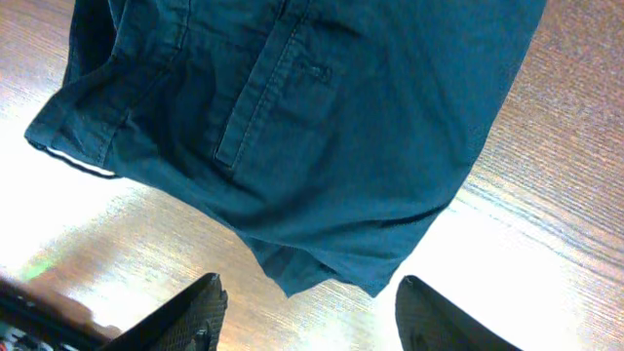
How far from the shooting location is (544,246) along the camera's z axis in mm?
220

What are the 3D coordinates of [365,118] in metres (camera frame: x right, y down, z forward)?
(0.031, -0.031, 0.177)

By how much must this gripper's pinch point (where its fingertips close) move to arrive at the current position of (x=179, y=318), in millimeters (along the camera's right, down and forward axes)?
(-27, -5, -29)

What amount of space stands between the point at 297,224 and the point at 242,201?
3.5 centimetres

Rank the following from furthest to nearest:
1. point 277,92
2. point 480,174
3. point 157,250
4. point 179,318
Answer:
point 157,250 → point 480,174 → point 277,92 → point 179,318

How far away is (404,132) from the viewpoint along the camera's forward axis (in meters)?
0.177

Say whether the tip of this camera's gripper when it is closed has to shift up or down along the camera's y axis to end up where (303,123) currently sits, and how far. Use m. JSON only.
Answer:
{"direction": "up", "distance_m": 0.063}

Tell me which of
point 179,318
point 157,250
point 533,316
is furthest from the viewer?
point 157,250

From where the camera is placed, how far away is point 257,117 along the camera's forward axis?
176mm

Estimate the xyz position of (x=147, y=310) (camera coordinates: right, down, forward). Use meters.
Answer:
(-0.170, 0.144, 0.331)

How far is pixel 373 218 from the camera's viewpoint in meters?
0.186

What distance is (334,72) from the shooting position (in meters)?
0.174

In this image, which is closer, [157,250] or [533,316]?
[533,316]

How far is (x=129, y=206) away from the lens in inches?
11.32

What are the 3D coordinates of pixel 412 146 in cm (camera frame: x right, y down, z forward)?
(5.8, -1.6, 17.8)

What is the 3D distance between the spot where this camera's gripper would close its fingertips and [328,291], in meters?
0.190

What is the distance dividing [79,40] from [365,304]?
0.285 meters

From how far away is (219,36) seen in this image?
7.44 inches

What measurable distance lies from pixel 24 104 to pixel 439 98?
1.101 ft

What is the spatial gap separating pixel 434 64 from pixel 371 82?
3.5cm

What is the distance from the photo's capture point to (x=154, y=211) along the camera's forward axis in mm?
283

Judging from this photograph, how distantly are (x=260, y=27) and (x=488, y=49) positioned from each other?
128 millimetres

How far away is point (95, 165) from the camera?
0.171 m

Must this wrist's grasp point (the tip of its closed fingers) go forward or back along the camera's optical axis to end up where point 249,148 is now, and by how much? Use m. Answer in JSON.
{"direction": "forward", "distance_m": 0.083}

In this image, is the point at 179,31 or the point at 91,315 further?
the point at 91,315

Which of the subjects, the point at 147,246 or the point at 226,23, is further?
the point at 147,246

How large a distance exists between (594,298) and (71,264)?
0.468 metres
